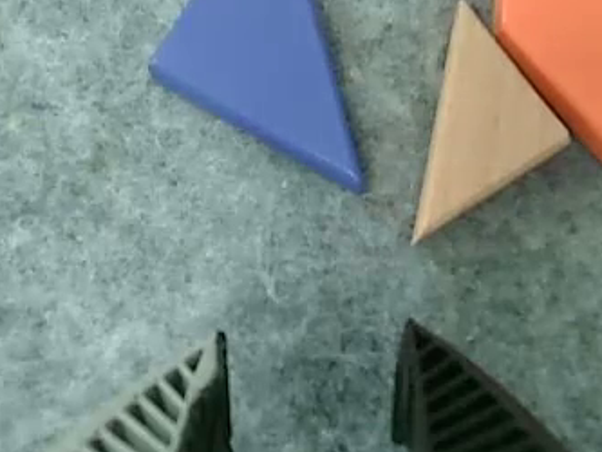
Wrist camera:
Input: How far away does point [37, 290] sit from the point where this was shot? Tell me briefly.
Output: The depth is 15.7 centimeters.
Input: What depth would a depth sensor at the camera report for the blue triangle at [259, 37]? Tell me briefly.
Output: 16.1 centimeters.
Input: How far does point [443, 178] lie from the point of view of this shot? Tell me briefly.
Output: That's 15.4 centimeters.
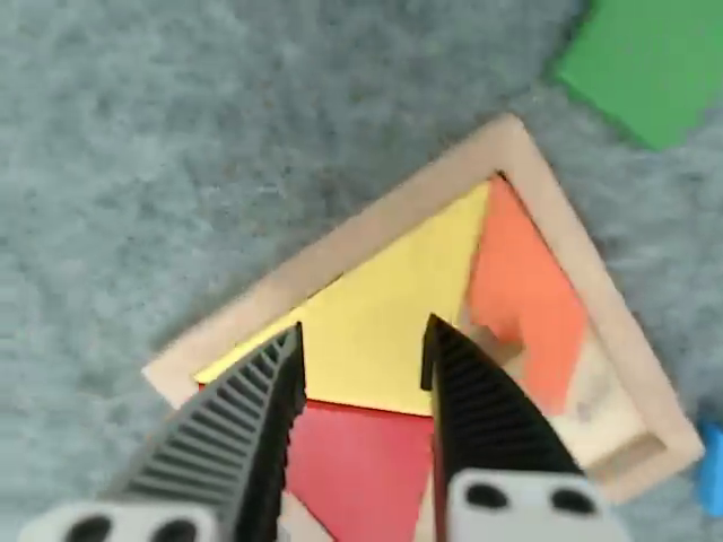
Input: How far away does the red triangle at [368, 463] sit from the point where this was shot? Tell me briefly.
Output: The depth is 14.5 centimeters.
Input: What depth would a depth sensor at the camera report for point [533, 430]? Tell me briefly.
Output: 8.9 centimeters.
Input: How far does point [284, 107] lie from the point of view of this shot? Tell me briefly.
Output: That's 12.6 centimeters.
